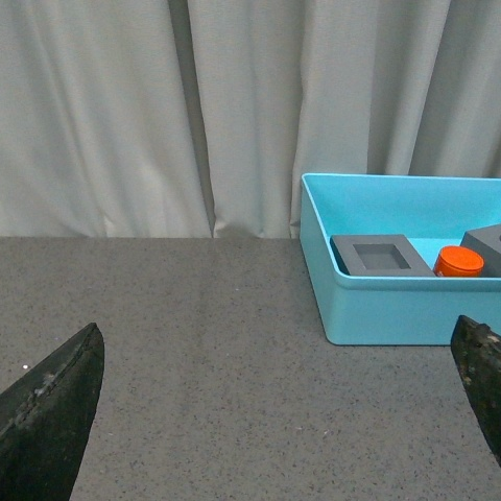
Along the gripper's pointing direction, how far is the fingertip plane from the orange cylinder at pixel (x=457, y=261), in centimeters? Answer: 32.9
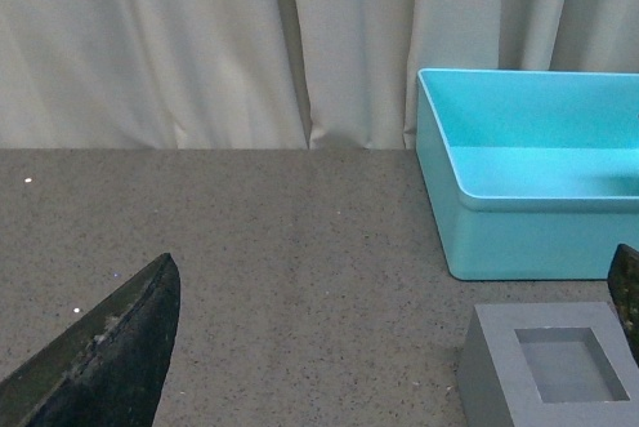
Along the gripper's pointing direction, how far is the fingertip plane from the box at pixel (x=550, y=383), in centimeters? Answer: 12.3
